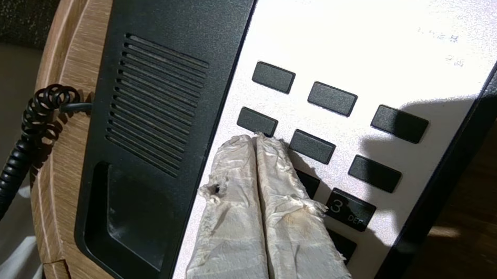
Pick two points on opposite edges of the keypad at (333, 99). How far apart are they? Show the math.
True size: about 1.5 cm
Edge pixels: (310, 91), (353, 106)
Size in pixels = sqrt((353 - 310)^2 + (106 - 91)^2) = 46 px
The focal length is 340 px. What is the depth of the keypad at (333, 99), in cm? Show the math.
Distance from the camera = focal length * true size / size in pixels = 340 * 1.5 / 46 = 11.1 cm
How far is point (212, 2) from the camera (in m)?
0.123
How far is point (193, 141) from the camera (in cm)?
13.7
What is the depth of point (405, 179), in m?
0.104
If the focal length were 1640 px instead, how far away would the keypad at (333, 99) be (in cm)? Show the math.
Distance from the camera = focal length * true size / size in pixels = 1640 * 1.5 / 46 = 53.5 cm
